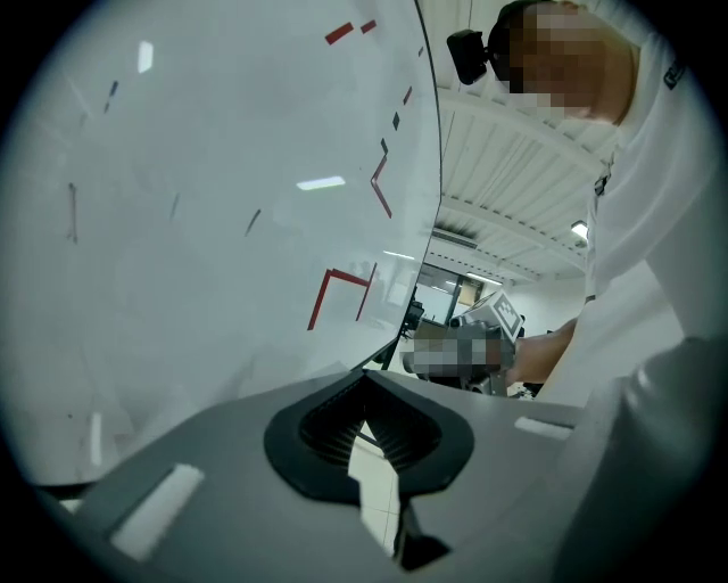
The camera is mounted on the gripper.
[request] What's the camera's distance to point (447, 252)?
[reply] The distance between the lens and point (447, 252) is 4.392 metres.
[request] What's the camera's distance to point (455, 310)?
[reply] The distance between the lens and point (455, 310) is 4.582 metres.
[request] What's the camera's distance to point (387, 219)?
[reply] The distance between the lens and point (387, 219) is 0.320 metres.
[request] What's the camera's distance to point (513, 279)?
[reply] The distance between the lens and point (513, 279) is 4.149 metres.
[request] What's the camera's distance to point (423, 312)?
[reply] The distance between the lens and point (423, 312) is 4.576 metres.
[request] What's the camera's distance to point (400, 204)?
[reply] The distance between the lens and point (400, 204) is 0.360 metres.
